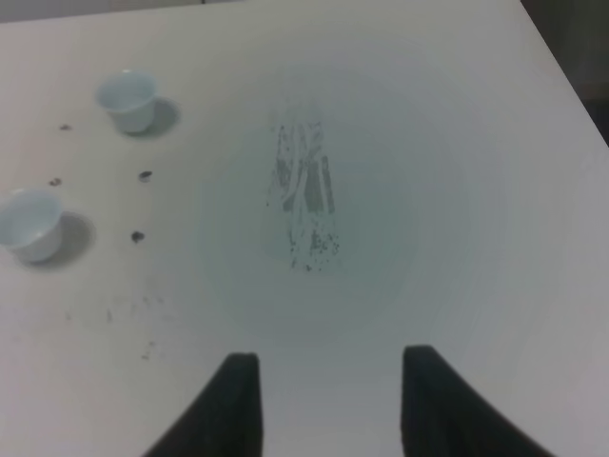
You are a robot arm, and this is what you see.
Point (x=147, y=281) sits 43.0 cm from the camera.
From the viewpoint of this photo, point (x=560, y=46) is 110.6 cm away.
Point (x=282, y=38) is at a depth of 62.1 cm.
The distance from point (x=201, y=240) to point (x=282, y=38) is 27.9 cm.
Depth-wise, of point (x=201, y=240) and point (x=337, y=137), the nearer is point (x=201, y=240).
